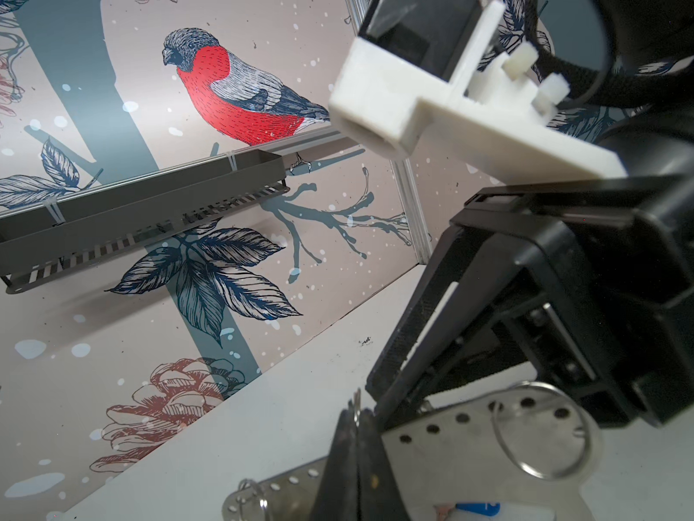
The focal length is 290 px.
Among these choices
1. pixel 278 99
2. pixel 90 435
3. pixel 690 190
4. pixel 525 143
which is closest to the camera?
pixel 690 190

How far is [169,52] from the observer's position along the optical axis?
0.570 m

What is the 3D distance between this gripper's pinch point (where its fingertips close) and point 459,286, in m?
0.055

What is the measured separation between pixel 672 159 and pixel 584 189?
0.032m

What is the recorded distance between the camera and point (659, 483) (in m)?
0.252

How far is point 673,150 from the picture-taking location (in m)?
0.086

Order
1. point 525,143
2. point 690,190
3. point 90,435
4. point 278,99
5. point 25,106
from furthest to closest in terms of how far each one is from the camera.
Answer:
point 278,99
point 90,435
point 25,106
point 525,143
point 690,190

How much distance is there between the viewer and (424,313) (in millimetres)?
125

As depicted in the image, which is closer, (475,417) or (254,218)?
(475,417)

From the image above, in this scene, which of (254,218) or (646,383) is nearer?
(646,383)

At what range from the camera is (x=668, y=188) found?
0.206ft

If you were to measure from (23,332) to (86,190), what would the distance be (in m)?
0.231

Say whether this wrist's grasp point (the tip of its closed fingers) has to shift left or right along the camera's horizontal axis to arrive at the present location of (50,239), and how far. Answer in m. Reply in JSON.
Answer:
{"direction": "left", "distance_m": 0.367}

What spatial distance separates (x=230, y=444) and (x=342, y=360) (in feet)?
0.741

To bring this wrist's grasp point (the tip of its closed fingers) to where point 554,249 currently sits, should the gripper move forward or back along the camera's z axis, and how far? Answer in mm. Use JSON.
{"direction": "back", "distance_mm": 18}

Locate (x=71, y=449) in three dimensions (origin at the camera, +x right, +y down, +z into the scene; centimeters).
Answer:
(-46.4, 29.7, 51.2)

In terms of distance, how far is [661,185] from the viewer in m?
0.064

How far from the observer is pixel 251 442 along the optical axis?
1.545ft

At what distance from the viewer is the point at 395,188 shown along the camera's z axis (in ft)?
2.896

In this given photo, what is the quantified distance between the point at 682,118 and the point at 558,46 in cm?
54.2

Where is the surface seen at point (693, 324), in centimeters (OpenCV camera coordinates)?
(8.0, 1.4, 6.5)

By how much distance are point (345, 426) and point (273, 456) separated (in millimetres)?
422

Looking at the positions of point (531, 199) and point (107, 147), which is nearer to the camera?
point (531, 199)

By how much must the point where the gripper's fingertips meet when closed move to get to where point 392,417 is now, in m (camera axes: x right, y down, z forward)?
(0.015, 0.005, 0.013)

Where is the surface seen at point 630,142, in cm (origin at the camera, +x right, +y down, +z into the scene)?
(9.6, -3.7, 9.6)

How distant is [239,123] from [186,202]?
278 millimetres

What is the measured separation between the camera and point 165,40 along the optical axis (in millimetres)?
565
